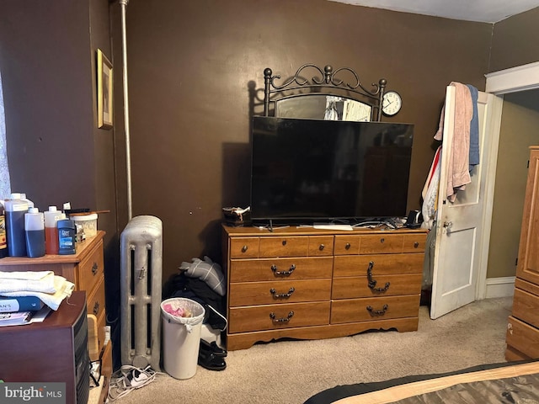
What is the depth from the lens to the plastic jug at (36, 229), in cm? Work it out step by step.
Edge pixels: (33, 207), (36, 257)
Actual span across the line of sight ≈ 20.0 cm
Apparent span = √((36 - 33)² + (257 - 207)²) = 50 px
Focal length ≈ 380 px
Distance from the camera = focal length × actual span / apparent span = 380 × 20.0 / 50 = 152.0 cm
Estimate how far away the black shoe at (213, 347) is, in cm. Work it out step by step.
Edge pixels: (200, 342), (227, 353)
Actual span across the line of sight ≈ 19.1 cm
Apparent span = √((227 - 200)² + (353 - 342)²) = 29 px
Distance from the camera = focal length × actual span / apparent span = 380 × 19.1 / 29 = 250.3 cm
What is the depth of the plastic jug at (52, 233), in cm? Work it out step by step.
Edge pixels: (53, 205), (53, 255)
Actual span across the line of sight ≈ 20.4 cm
Apparent span = 255 - 205 = 50 px
Distance from the camera = focal length × actual span / apparent span = 380 × 20.4 / 50 = 155.0 cm
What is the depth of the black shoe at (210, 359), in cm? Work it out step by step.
Edge pixels: (198, 358), (226, 364)
Actual span across the line of sight ≈ 18.5 cm
Apparent span = √((226 - 198)² + (364 - 358)²) = 29 px
Distance from the camera = focal length × actual span / apparent span = 380 × 18.5 / 29 = 242.4 cm
